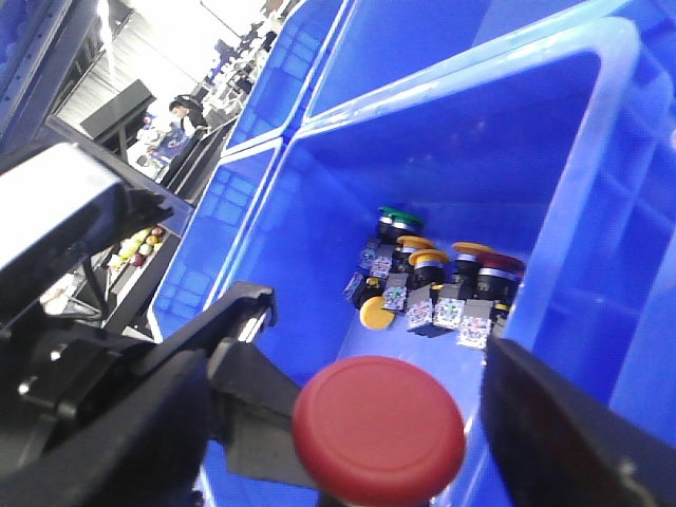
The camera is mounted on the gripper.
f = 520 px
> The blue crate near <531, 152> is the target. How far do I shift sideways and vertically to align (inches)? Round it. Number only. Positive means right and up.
(5, 0)
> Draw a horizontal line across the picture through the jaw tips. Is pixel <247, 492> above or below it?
below
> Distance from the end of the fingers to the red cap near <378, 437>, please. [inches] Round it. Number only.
1
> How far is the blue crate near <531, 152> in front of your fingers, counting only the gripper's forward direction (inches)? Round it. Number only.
10
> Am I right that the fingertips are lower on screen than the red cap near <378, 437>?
no
